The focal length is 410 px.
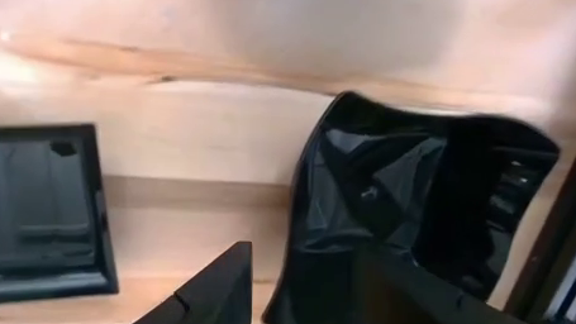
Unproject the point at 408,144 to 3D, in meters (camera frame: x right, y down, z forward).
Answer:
(0.047, -0.006, 0.163)

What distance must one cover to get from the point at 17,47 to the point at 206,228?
0.09 m

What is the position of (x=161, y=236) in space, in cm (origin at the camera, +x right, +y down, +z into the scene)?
(-4.8, 2.8, 15.2)

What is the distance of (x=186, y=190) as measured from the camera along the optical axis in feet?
0.49

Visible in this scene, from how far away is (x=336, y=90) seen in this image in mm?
148

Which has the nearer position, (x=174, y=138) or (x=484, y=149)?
(x=174, y=138)

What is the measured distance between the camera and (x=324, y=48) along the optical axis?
14.1 cm

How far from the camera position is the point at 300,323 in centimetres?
17.7

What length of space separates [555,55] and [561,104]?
0.02 meters

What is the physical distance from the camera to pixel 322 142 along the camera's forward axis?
0.15 meters

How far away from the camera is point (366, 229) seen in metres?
0.17

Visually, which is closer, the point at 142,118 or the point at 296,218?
the point at 142,118

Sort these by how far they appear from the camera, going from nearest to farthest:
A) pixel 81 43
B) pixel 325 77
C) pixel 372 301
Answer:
pixel 372 301 < pixel 81 43 < pixel 325 77

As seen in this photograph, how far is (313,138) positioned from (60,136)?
0.08 meters

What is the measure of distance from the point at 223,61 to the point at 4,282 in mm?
109

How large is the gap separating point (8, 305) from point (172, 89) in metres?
0.11

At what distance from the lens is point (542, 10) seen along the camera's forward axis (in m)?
0.16

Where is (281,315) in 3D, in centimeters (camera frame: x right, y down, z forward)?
(-0.3, 6.7, 17.5)

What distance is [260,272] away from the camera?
0.558ft

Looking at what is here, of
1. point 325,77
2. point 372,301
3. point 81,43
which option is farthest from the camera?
point 325,77

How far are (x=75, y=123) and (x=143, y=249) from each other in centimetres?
5.4

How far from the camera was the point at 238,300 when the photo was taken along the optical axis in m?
0.08

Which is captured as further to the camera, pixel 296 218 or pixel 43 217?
pixel 296 218
